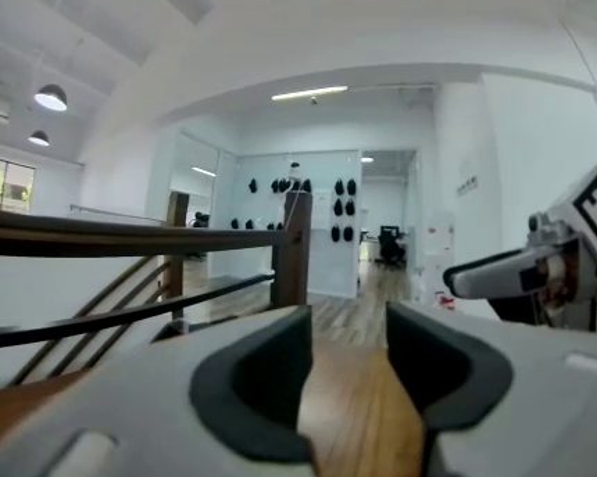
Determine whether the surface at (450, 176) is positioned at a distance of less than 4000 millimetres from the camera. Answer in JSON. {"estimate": true}
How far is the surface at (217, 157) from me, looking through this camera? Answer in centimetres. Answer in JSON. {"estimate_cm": 397.9}
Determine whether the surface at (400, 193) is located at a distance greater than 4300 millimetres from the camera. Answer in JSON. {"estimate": true}
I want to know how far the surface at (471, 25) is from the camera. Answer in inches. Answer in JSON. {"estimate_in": 28.2}
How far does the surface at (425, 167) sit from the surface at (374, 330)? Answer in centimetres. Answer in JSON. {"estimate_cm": 248.4}
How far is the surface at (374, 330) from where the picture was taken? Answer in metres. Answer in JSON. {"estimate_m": 2.186}
